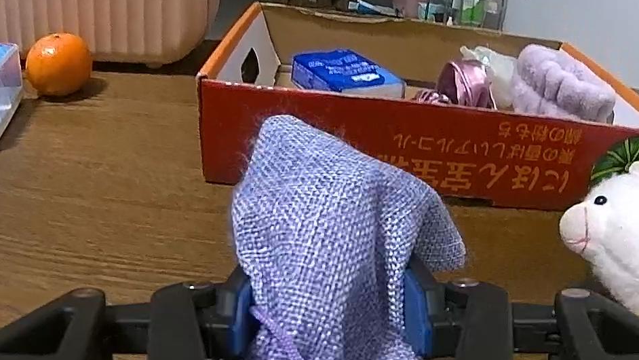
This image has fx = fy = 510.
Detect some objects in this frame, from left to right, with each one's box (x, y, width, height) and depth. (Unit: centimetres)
- orange fruit: [26, 33, 66, 64]; 40.1 cm
- blue small box: [291, 49, 114, 49]; 36.0 cm
- pink ribbon roll: [414, 60, 82, 49]; 36.2 cm
- purple plush cloth: [511, 44, 106, 78]; 35.4 cm

